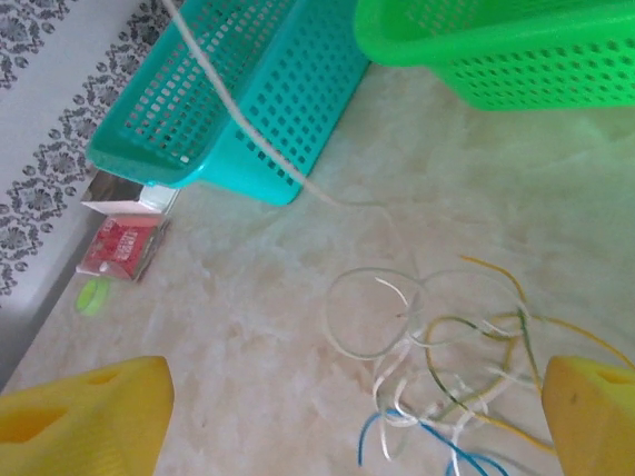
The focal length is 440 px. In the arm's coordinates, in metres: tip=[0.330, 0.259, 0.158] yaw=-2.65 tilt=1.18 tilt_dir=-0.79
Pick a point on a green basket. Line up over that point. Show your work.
Green basket: at (523, 25)
Where the gripper would land: (546, 455)
Gap right in the picture ~ 0.056 m (measured in the arm's xy plane; from this camera angle, the point appears left of the landing spot)
Gap up in the picture ~ 0.148 m
Picture right, in the arm's axes = (cos(yaw), sin(yaw)) = (cos(-2.65), sin(-2.65)) = (-0.882, -0.472)
Picture up, in the arm's axes = (-sin(yaw), cos(yaw)) = (0.472, -0.882)
Move = gap right * picture right + gap up * picture up = 0.056 * (-0.882, -0.472) + 0.148 * (0.472, -0.882) = (0.020, -0.157) m
New position = tip + move = (0.330, 0.259) + (0.020, -0.157) = (0.350, 0.102) m
Length of the move = sqrt(0.020**2 + (-0.157)**2) = 0.158 m
Already lined up (within 0.02 m)? 0.158 >= 0.02, so no
